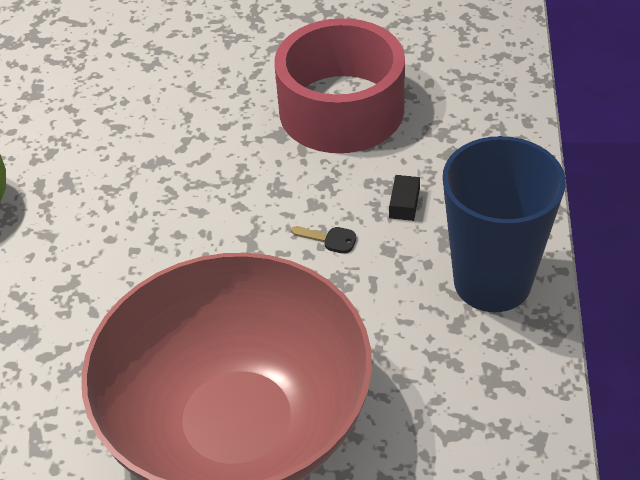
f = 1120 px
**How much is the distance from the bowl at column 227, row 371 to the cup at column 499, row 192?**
Approx. 199 mm

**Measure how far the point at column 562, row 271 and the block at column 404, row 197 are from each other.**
Approx. 114 mm

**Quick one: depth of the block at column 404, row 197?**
Approx. 746 mm

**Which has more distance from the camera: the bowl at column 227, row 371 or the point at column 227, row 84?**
The point at column 227, row 84

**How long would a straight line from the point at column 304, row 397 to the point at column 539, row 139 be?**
Approx. 272 mm

